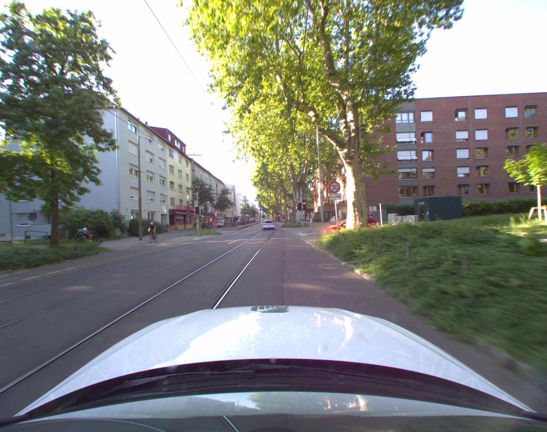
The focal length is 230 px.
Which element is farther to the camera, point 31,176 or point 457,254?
point 31,176

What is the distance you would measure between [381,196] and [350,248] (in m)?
35.0

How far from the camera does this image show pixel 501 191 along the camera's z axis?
131ft

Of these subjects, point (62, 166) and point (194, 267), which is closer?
point (194, 267)

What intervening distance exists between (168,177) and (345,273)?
38.7 metres

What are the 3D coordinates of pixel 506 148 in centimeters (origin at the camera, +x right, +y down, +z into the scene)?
(3874, -1109, 4002)

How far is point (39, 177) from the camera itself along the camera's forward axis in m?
11.9

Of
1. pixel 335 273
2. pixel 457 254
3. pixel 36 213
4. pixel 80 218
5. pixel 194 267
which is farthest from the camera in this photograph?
pixel 36 213

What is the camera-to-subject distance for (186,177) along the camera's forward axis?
156ft

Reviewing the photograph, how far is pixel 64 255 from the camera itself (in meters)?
10.9

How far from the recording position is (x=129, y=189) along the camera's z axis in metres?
27.5

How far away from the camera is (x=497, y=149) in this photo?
131 feet

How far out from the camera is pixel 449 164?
3978cm

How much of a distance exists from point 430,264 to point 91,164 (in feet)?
62.2

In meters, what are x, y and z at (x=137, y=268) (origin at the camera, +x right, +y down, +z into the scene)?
(-4.80, 1.81, 7.95)

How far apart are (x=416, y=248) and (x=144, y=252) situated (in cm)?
1272

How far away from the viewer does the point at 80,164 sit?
13828 mm

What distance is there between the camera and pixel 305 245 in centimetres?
1385

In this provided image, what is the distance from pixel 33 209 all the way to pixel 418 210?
44.4 m

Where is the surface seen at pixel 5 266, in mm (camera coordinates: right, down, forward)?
(-10748, 1993, 8909)

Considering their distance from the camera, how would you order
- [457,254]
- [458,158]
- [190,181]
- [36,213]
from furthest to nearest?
[190,181], [458,158], [36,213], [457,254]

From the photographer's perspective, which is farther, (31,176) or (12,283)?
(31,176)

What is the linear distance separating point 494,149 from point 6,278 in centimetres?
5768
